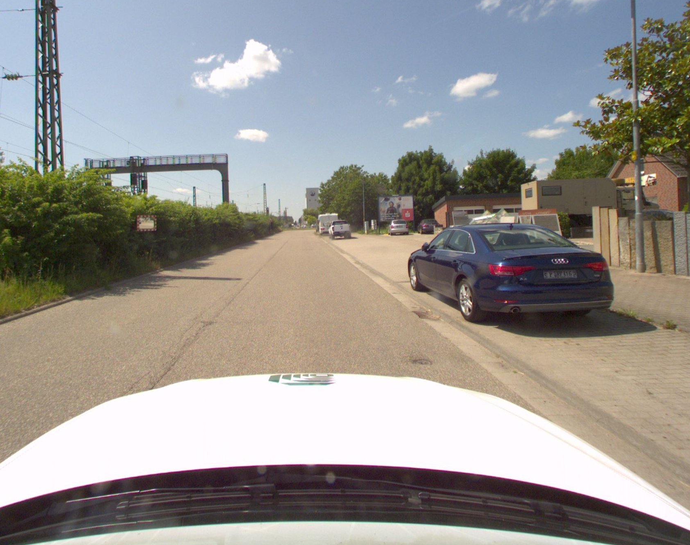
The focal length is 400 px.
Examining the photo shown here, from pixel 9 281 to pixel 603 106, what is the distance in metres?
13.6

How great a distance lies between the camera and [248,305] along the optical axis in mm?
7472

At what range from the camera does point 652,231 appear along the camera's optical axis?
9.72 m

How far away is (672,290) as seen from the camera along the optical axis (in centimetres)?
773

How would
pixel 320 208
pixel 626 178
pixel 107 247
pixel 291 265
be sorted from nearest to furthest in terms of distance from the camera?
pixel 107 247
pixel 291 265
pixel 626 178
pixel 320 208

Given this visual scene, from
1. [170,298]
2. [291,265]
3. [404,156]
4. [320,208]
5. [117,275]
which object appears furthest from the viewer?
[320,208]

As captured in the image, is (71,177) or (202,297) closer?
(202,297)

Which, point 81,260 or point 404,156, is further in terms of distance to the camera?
point 404,156

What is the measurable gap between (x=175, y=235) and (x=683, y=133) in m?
17.3

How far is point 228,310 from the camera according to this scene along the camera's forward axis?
705 cm

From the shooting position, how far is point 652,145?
910cm

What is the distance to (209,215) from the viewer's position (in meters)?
23.1

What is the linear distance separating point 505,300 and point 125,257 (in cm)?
1001

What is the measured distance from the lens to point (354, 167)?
5849 centimetres

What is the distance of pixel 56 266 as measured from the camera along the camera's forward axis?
29.9 ft

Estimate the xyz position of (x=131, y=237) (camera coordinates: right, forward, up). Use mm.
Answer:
(-7133, 12395, 1108)

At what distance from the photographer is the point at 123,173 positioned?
136ft

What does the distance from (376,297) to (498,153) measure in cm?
4051

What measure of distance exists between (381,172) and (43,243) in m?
53.7

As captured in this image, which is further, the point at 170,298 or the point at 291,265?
the point at 291,265

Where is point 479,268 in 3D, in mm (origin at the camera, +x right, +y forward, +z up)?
(1868, 5997, 78)

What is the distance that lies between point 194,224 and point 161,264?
245 inches

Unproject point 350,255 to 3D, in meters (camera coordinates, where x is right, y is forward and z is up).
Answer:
(0.17, 18.77, 0.81)
